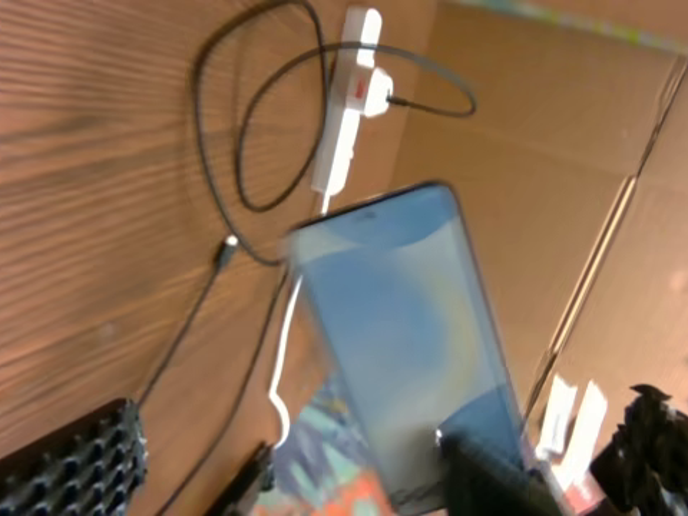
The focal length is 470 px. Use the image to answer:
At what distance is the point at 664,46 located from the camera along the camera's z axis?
2.492 ft

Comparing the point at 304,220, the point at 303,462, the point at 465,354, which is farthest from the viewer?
the point at 303,462

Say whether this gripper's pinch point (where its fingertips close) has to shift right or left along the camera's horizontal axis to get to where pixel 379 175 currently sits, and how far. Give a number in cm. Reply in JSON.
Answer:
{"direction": "right", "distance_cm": 6.1}

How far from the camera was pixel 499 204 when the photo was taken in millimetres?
915

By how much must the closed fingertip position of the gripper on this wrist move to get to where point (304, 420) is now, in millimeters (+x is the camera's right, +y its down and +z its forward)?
(-104, 383, 1104)

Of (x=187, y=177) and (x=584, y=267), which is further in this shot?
(x=584, y=267)

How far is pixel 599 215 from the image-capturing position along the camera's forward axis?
86.0 centimetres

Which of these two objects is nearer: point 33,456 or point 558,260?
point 33,456

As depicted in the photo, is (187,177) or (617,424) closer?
(187,177)

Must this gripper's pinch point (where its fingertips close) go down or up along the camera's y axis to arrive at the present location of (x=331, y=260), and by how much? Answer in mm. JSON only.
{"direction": "up", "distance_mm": 33}

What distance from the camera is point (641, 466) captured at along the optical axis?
0.281ft

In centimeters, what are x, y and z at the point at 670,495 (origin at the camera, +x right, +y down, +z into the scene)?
(5.7, 4.2, 7.8)

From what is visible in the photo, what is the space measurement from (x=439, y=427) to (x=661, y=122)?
0.839m

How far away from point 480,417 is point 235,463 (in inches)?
20.16

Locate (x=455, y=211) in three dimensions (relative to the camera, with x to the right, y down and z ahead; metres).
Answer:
(0.048, -0.020, 0.198)

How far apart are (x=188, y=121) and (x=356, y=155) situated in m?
0.393

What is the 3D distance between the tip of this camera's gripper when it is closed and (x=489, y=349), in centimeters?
13.0

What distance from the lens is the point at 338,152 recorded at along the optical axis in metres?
0.539

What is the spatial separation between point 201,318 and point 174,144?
170 millimetres

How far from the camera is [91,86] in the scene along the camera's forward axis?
9.32 inches

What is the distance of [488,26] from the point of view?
0.846 meters

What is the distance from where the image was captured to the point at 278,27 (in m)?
0.374

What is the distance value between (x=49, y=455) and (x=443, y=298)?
16.1 centimetres

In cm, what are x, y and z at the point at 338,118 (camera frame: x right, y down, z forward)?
(-0.5, -15.5, 51.7)

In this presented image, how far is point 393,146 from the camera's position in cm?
89.9

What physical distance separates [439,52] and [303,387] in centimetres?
68.2

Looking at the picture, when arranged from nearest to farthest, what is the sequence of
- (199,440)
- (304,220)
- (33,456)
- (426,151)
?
(33,456)
(199,440)
(304,220)
(426,151)
